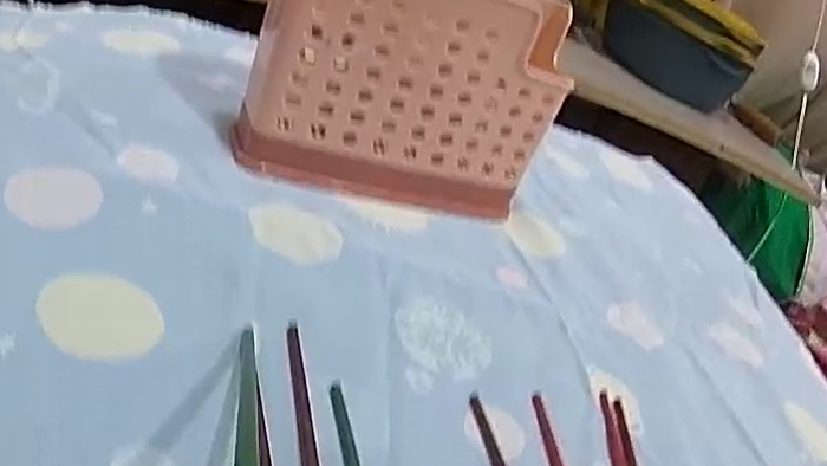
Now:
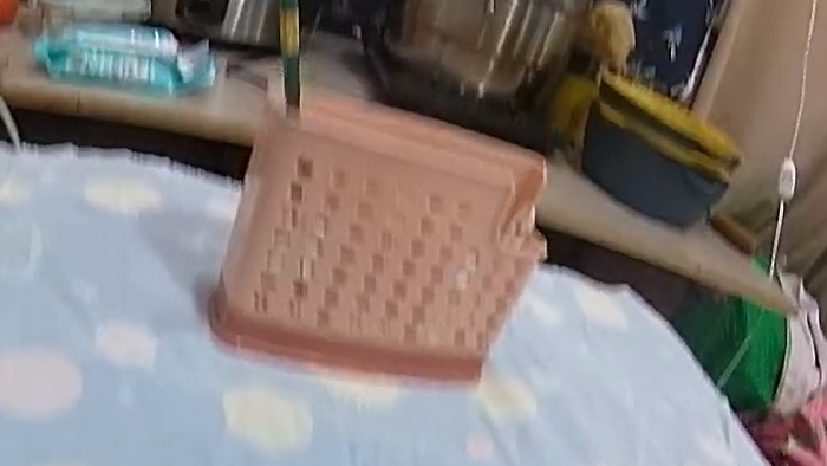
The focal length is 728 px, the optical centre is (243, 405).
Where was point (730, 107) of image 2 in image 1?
[752, 2]
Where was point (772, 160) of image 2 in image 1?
[794, 54]
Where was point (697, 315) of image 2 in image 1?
[720, 199]
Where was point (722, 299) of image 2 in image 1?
[745, 182]
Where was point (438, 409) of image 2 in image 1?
[468, 237]
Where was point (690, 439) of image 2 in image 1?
[719, 296]
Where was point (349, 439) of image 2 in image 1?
[378, 256]
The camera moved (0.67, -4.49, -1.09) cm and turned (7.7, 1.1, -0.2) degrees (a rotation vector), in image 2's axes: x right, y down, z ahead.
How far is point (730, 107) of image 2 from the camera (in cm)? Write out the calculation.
Same point in image 1: (752, 2)
Lens distortion: too large to triangulate
Depth ≈ 103.2 cm
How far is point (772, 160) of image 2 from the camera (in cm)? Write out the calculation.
Same point in image 1: (794, 54)
Lens distortion: too large to triangulate
Depth ≈ 105.2 cm
